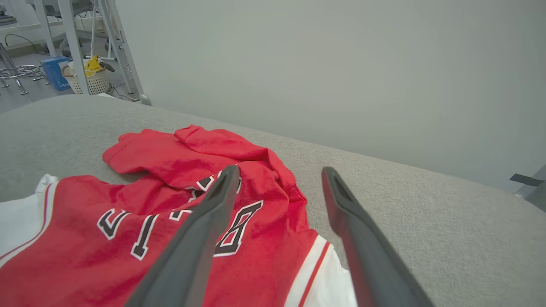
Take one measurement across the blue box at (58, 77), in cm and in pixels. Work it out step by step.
True size ~ 21.6 cm
Edges: (53, 57), (62, 90)
Size in the image = sqrt((62 - 53)**2 + (90 - 57)**2) = 34 px
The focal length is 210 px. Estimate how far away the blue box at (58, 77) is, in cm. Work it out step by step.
Distance = focal length * true size / size in the image = 210 * 21.6 / 34 = 133.4 cm
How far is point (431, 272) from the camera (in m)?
0.20
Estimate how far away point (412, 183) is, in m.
0.31
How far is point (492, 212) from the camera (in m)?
0.27
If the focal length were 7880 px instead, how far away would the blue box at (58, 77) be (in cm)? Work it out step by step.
Distance = focal length * true size / size in the image = 7880 * 21.6 / 34 = 5006.1 cm
